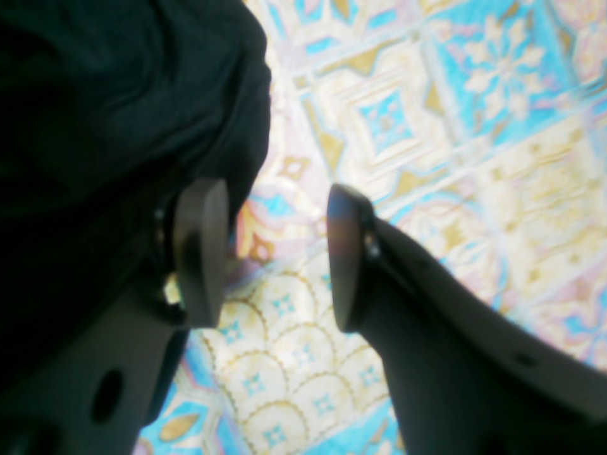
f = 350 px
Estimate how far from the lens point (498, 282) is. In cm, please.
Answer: 21.7 cm
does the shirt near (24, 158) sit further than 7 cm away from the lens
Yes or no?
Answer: Yes
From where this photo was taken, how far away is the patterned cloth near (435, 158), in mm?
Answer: 204 mm
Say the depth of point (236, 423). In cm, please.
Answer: 16.5 cm
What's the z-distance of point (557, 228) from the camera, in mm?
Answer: 232 mm
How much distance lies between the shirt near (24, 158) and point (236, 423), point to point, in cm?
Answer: 15.1 cm
